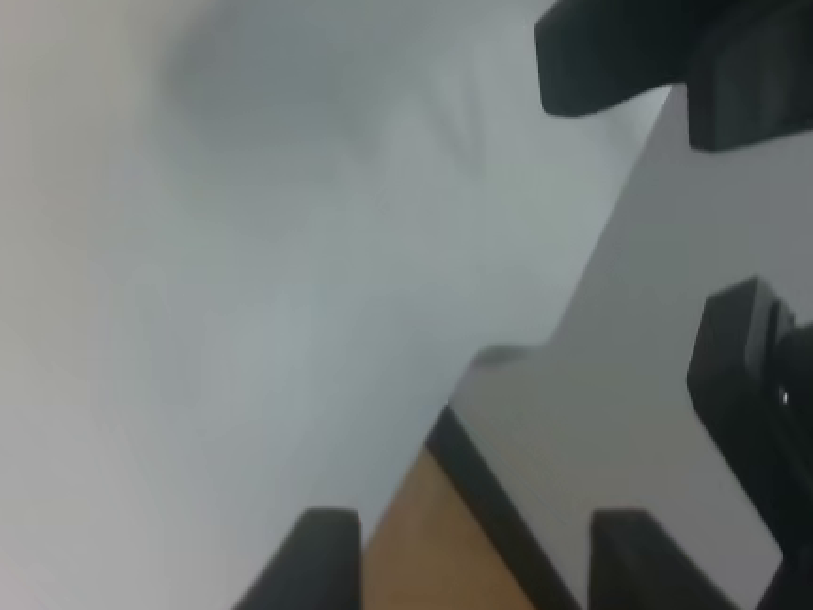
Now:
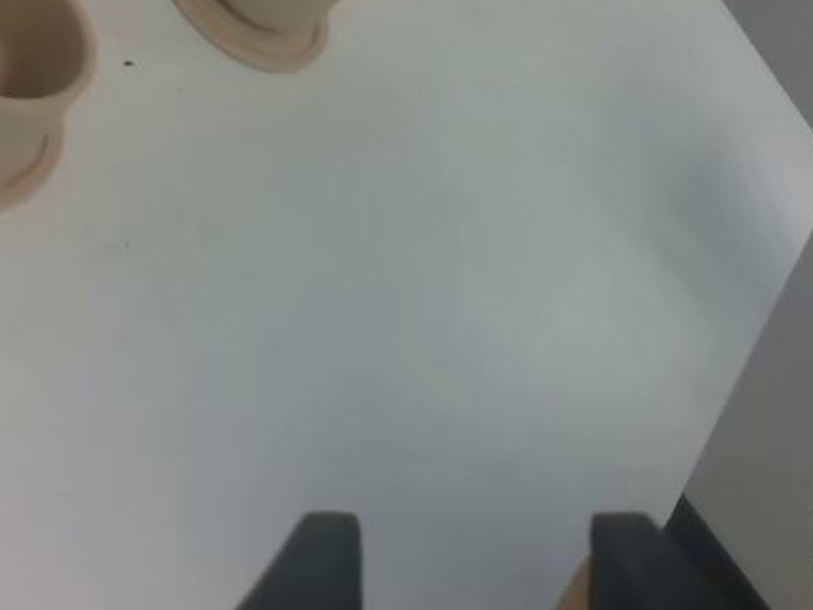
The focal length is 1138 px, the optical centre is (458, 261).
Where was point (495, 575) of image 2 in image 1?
[384, 348]
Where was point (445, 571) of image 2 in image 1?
[330, 332]
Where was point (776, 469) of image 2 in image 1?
[564, 407]
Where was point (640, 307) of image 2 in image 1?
[520, 117]
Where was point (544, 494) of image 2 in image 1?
[433, 276]
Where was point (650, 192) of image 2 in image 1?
[526, 8]
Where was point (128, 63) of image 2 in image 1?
out of view
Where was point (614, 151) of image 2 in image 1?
out of view
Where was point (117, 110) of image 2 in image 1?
out of view
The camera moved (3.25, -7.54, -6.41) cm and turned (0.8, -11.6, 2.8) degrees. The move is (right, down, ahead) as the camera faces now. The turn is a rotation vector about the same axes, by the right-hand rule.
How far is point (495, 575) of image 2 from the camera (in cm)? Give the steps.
Match in image 1: (384, 348)
Lens distortion: small
With the camera's turn undone = (384, 348) rotated by (-0.8, 11.6, -2.8) degrees = (620, 363)
Shift in y = 363 - 575 = -212 px
Pixels from centre = 363 - 261 = 102 px
Depth = (focal length · move down - pixels from centre · move ahead) / shift = (1138 · (-7.54) - 102 · (-6.41)) / (-212) = (-8580.52 - (-653.82)) / (-212) = -7926.7 / (-212) = 37.4 cm
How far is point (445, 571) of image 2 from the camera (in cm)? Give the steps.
Match in image 1: (330, 332)
Lens distortion: small
With the camera's turn undone = (330, 332) rotated by (-0.8, 11.6, -2.8) degrees = (565, 348)
Shift in y = 348 - 571 = -223 px
Pixels from centre = 348 - 261 = 87 px
Depth = (focal length · move down - pixels from centre · move ahead) / shift = (1138 · (-7.54) - 87 · (-6.41)) / (-223) = (-8580.52 - (-557.67)) / (-223) = -8022.85 / (-223) = 36.0 cm
